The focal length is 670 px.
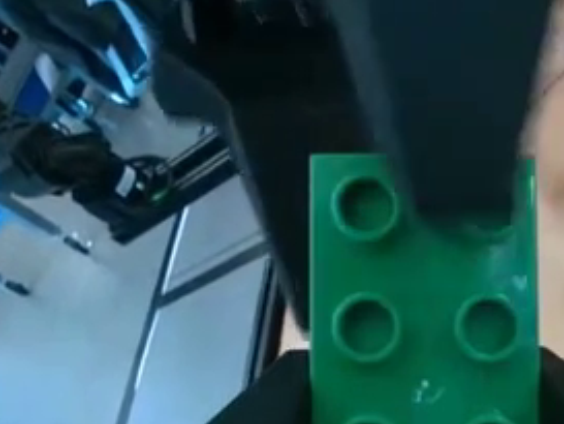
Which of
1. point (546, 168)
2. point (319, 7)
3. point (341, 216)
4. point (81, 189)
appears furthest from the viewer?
point (81, 189)

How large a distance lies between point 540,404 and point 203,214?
2566mm

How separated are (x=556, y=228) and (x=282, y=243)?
256 mm

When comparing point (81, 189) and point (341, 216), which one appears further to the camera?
point (81, 189)

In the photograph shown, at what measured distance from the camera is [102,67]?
2527 millimetres

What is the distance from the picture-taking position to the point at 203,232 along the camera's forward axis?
2.542 metres

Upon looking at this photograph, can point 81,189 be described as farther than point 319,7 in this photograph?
Yes

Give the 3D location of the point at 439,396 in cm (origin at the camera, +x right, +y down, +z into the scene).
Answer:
(2.1, 2.5, 8.7)

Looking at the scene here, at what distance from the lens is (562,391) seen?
0.081 metres

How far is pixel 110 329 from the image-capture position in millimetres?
2609

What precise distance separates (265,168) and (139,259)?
274.1 cm

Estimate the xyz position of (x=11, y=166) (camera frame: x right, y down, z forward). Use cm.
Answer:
(-24.2, -3.9, 63.8)

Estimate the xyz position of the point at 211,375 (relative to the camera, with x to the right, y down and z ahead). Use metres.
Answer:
(-0.199, 0.478, 1.950)

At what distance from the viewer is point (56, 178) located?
0.668m

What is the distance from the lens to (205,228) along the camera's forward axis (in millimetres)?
2539

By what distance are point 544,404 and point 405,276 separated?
2.5 cm

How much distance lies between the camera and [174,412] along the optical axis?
1986mm

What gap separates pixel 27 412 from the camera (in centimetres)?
271.3

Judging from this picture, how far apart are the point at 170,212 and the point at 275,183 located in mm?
617

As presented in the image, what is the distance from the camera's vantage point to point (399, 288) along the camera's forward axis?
0.090 m

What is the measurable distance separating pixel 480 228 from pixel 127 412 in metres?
2.256

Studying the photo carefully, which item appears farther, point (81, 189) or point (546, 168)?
point (81, 189)

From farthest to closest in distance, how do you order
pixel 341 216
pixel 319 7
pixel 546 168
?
pixel 546 168
pixel 319 7
pixel 341 216
